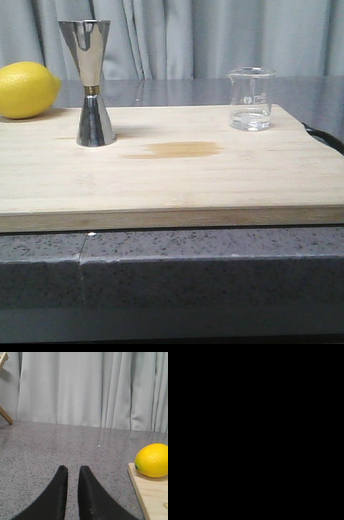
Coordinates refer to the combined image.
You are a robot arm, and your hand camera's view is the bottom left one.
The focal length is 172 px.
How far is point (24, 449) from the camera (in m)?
0.494
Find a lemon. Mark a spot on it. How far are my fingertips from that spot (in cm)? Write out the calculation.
Where the fingertips would meet: pixel (73, 478), depth ≈ 11.6 cm
Lemon: pixel (156, 460), depth ≈ 33.4 cm
Forward = object depth − fingertip depth = 33.4 − 11.6 = 21.8 cm
Right of the fingertips ≈ 15.8 cm
Down from the fingertips ≈ 2.7 cm
Distance = √(forward² + right² + down²) = √(21.8² + 15.8² + 2.7²) = 27.1 cm
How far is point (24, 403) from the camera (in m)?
0.735
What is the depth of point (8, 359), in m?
0.690
